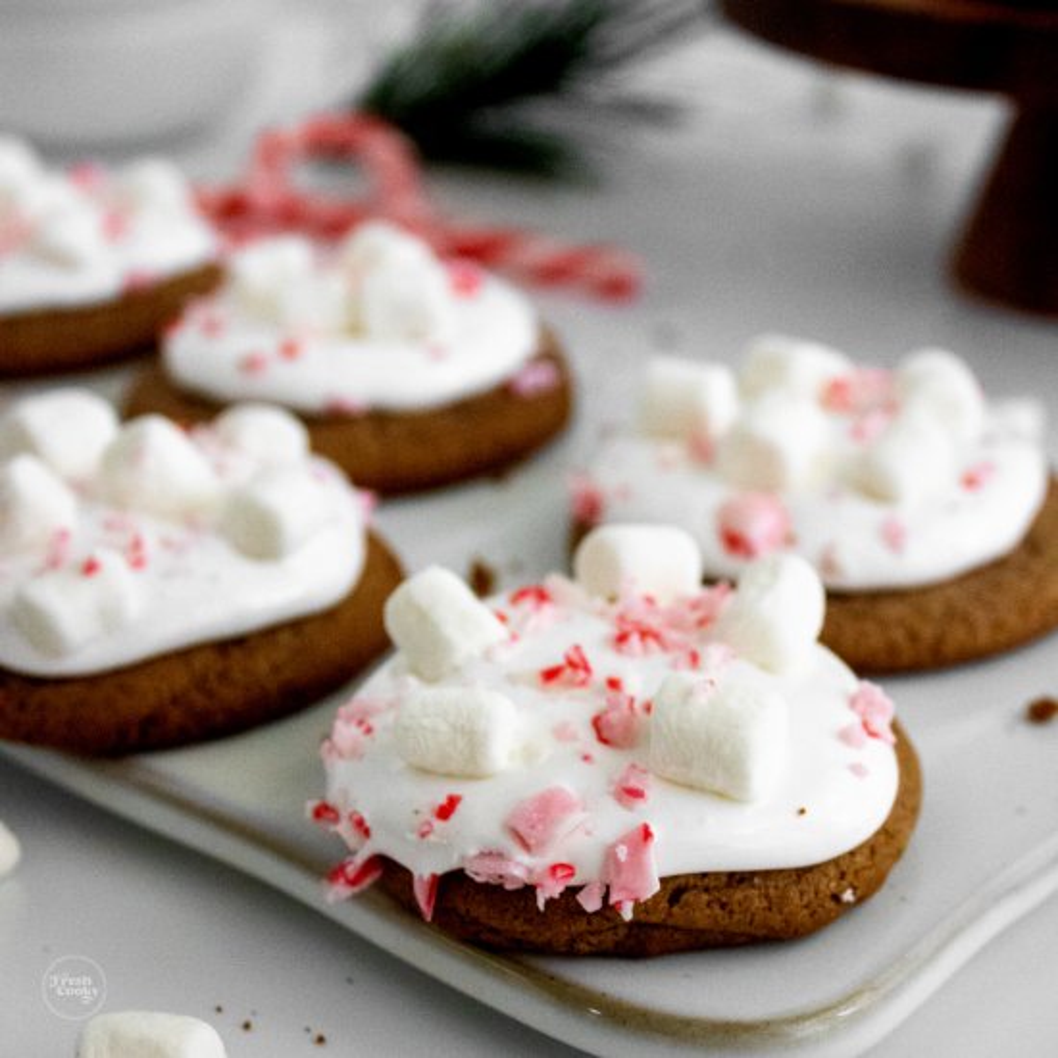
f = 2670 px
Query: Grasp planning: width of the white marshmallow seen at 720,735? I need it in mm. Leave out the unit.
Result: 15
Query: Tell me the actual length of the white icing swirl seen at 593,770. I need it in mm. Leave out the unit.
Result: 61
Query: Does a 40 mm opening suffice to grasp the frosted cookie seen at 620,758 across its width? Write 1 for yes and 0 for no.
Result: 0
